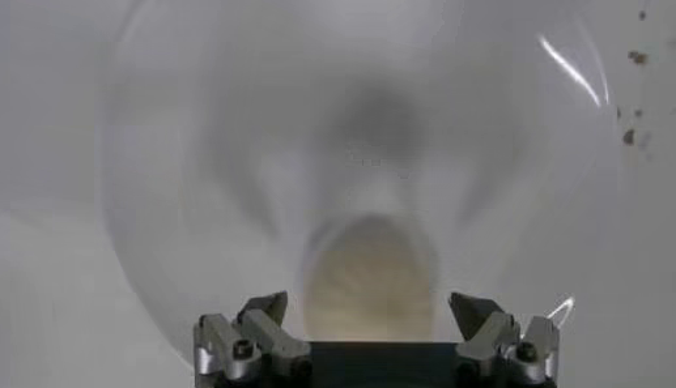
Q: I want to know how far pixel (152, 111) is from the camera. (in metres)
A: ~0.250 metres
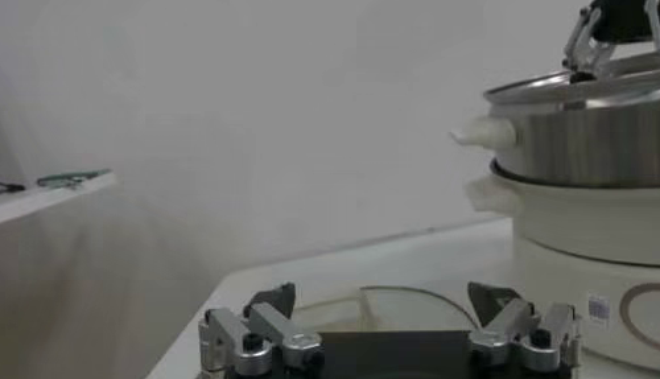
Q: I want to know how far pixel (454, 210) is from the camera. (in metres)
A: ~0.704 metres
